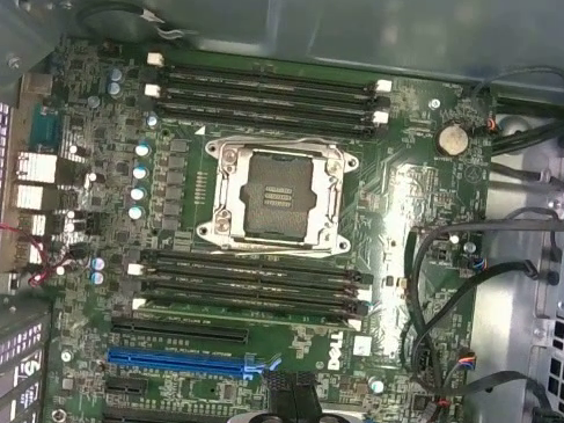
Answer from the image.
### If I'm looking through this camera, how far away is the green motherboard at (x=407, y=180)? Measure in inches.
The camera is 12.5 inches from the green motherboard at (x=407, y=180).

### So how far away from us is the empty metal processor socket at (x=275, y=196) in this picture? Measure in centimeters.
Somewhere near 31.0 centimeters.

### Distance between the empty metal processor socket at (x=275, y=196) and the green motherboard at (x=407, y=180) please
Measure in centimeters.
It's about 9.2 centimeters.

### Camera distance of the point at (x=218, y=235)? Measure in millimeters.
309 millimeters, roughly.

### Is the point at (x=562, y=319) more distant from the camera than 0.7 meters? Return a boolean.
False

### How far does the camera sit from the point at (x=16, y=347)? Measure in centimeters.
Approximately 26.0 centimeters.

